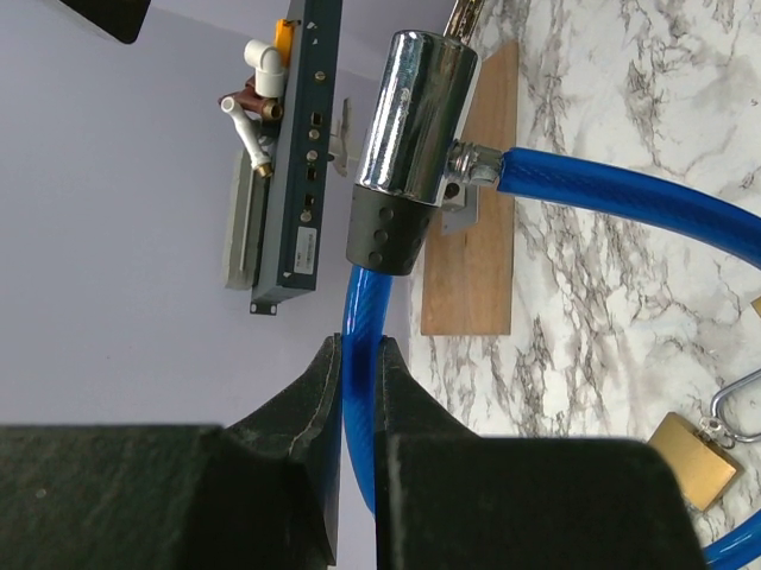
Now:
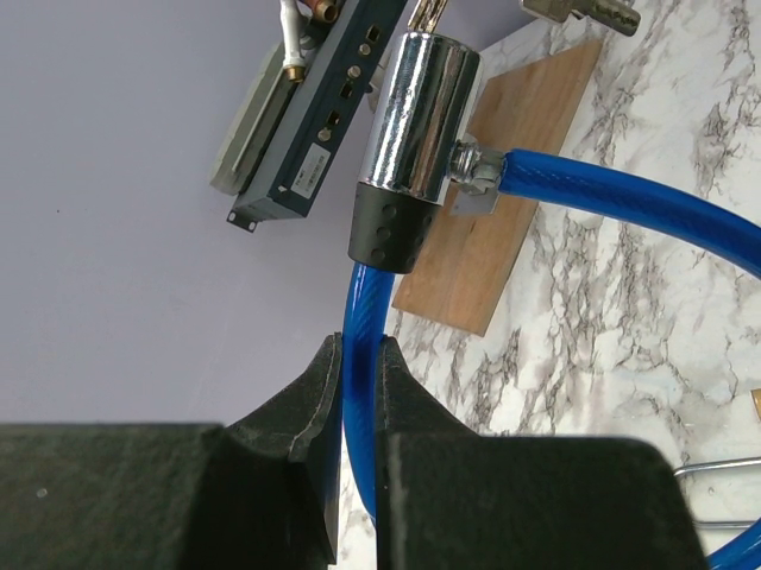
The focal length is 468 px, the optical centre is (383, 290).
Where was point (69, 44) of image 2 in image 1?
[75, 216]
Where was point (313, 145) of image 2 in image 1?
[299, 228]
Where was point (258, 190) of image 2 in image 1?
[268, 281]
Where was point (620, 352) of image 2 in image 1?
[630, 307]
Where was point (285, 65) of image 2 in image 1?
[254, 167]
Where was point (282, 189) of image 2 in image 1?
[287, 274]
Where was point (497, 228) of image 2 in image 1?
[487, 233]
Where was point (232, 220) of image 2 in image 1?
[254, 310]
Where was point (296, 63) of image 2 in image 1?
[262, 162]
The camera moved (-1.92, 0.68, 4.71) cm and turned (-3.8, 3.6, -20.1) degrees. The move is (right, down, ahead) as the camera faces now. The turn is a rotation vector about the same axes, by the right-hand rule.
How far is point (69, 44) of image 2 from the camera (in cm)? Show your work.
Match in image 1: (75, 216)
Lens distortion: small
Corrected for the turn = (75, 216) rotated by (3.8, -3.6, 20.1) degrees = (78, 67)
Parallax in y = 67 - 44 = 23 px
Pixels from centre = 67 - 290 = -223 px
Depth = (focal length * move down - pixels from centre * move ahead) / parallax = (468 * 0.68 - (-223) * 4.71) / 23 = (318.24 - (-1050.33)) / 23 = 1368.57 / 23 = 59.5 cm
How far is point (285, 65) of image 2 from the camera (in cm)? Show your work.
Match in image 1: (254, 167)
Lens distortion: small
Corrected for the turn = (254, 167) rotated by (3.8, -3.6, 20.1) degrees = (277, 88)
Parallax in y = 88 - 65 = 23 px
Pixels from centre = 88 - 290 = -202 px
Depth = (focal length * move down - pixels from centre * move ahead) / parallax = (468 * 0.68 - (-202) * 4.71) / 23 = (318.24 - (-951.42)) / 23 = 1269.66 / 23 = 55.2 cm
